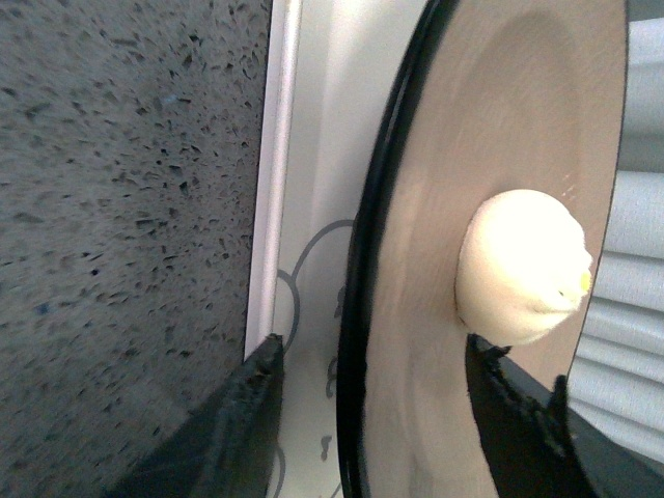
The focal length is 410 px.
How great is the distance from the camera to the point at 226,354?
11.3 centimetres

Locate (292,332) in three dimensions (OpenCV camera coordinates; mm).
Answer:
(-12, 24, 125)

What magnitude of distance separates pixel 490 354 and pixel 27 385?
94 millimetres

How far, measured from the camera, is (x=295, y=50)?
0.099 m

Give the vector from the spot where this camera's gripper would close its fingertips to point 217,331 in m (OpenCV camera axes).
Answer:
(-0.038, -0.002, 0.009)

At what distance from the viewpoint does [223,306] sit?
0.109 meters

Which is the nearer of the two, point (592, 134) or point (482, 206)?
point (482, 206)

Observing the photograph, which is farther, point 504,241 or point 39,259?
point 504,241

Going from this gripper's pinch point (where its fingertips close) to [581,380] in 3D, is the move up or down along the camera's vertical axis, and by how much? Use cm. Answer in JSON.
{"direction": "down", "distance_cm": 8.1}

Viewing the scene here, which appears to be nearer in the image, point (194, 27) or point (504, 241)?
point (194, 27)

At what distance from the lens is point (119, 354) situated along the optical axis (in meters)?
0.092

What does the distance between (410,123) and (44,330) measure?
80mm

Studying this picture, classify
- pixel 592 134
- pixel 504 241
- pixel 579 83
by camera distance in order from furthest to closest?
pixel 592 134 > pixel 579 83 > pixel 504 241

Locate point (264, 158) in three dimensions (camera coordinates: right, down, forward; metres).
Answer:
(-0.017, -0.024, 0.103)

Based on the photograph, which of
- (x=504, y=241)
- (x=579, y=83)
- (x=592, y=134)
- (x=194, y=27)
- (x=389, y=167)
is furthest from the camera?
(x=592, y=134)

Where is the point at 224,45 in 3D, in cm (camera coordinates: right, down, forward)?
(-2.5, -4.9, 9.7)

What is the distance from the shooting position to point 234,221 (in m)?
0.107

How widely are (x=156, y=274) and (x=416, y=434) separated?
0.315 feet

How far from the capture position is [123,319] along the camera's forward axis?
0.091 m

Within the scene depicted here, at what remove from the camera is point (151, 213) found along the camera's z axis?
0.091 meters

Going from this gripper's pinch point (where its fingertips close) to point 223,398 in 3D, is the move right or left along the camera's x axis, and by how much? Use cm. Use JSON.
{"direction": "left", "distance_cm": 2.8}

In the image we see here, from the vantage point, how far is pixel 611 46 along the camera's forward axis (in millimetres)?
176

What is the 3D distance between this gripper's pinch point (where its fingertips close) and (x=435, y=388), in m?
0.060

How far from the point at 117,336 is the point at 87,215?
2.7 cm

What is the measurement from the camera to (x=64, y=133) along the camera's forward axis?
77 mm

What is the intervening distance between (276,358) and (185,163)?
0.162ft
